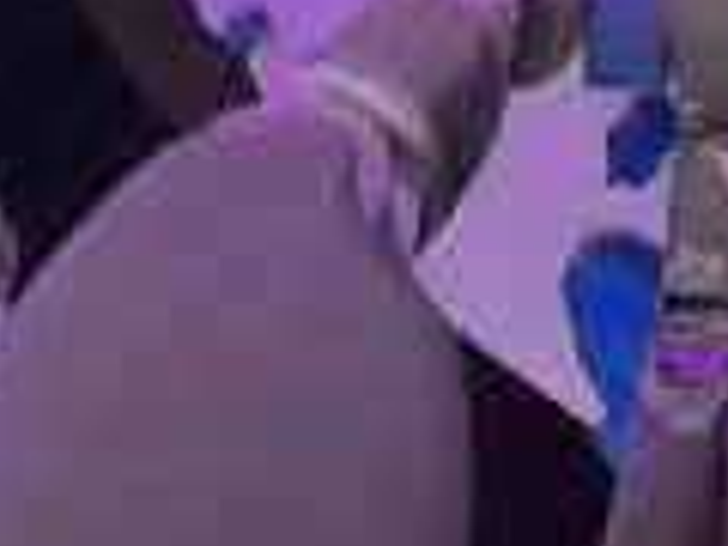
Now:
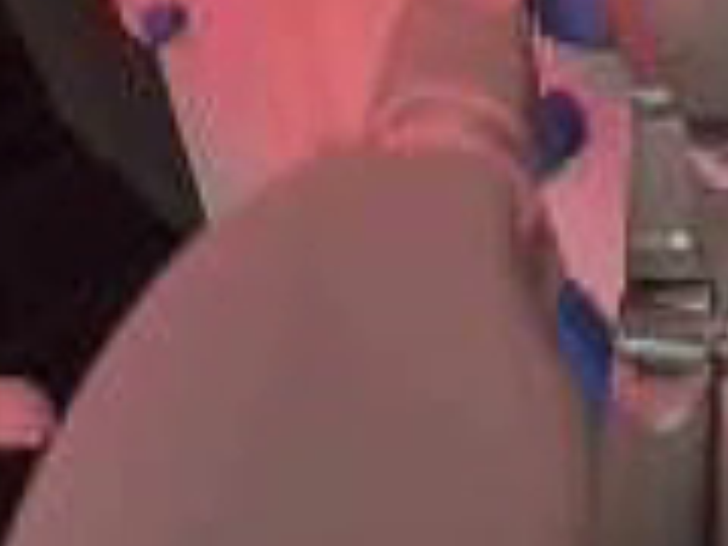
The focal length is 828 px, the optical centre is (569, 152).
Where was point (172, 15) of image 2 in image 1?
[257, 21]
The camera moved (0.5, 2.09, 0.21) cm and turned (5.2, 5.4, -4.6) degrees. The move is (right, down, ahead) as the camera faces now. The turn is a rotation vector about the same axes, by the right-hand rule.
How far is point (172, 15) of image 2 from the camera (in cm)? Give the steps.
Same point in image 1: (257, 21)
Lens distortion: too large to triangulate
Depth ~ 29.4 cm
